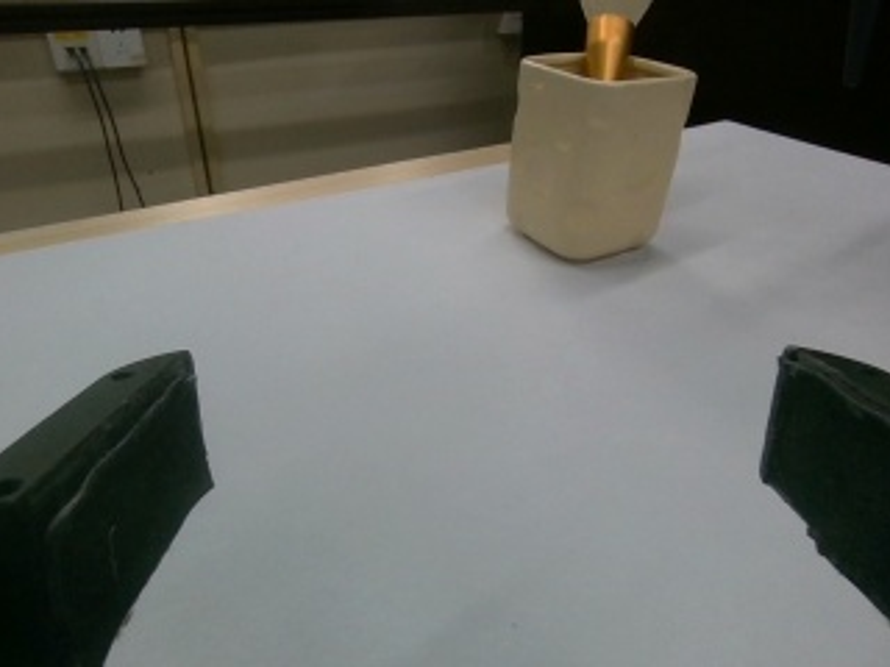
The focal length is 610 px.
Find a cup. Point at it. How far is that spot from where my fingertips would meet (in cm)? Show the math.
Where the fingertips would meet: pixel (475, 374), depth ≈ 11.4 cm
Cup: pixel (599, 154), depth ≈ 33.2 cm
Forward = object depth - fingertip depth = 33.2 - 11.4 = 21.8 cm
Right of the fingertips ≈ 8.7 cm
Down from the fingertips ≈ -10.7 cm
Total distance = √(forward² + right² + down²) = √(21.8² + 8.7² + (-10.7)²) = 25.8 cm
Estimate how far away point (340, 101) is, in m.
1.604
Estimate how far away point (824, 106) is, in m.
0.848
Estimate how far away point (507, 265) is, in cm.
37.3
